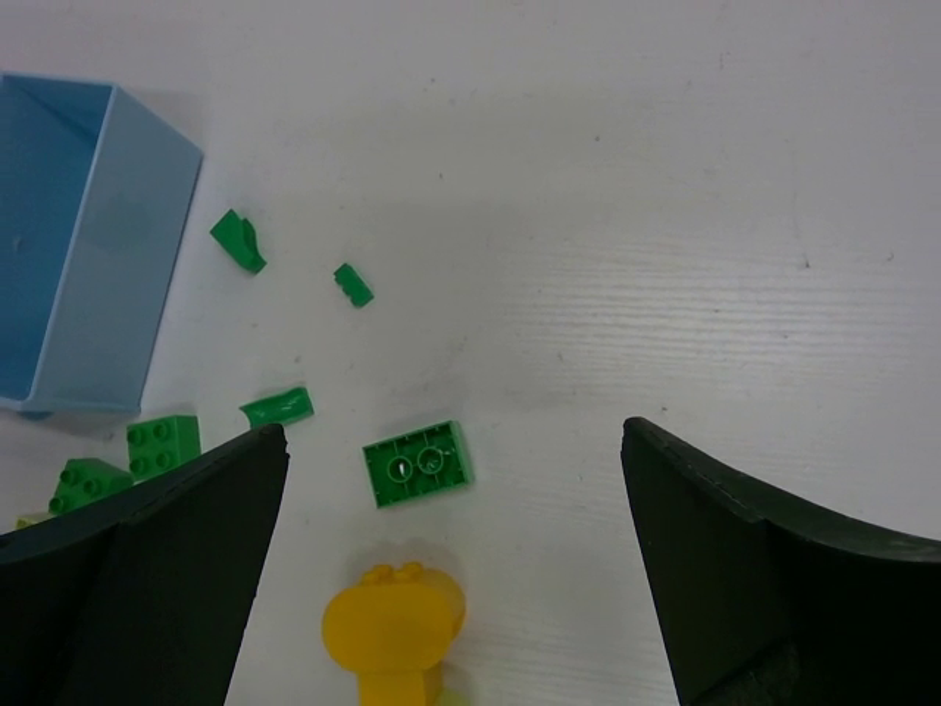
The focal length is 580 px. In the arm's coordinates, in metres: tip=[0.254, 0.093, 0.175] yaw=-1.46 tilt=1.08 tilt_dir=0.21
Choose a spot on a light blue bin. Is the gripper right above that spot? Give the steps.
Light blue bin: at (96, 172)
Going straight down, the gripper lands at: (522, 452)
Gap right in the picture ≈ -0.195 m
Gap up in the picture ≈ 0.135 m
Picture right, in the arm's axes = (cos(yaw), sin(yaw)) = (cos(-1.46), sin(-1.46)) = (0.111, -0.994)
Picture up, in the arm's axes = (-sin(yaw), cos(yaw)) = (0.994, 0.111)
Move = gap right × picture right + gap up × picture up = -0.195 × (0.111, -0.994) + 0.135 × (0.994, 0.111) = (0.113, 0.209) m
New position = tip + move = (0.254, 0.093) + (0.113, 0.209) = (0.367, 0.302) m
Length of the move = √(0.113² + 0.209²) = 0.238 m
Lined up (within 0.02 m)? 0.238 ≥ 0.02, so no
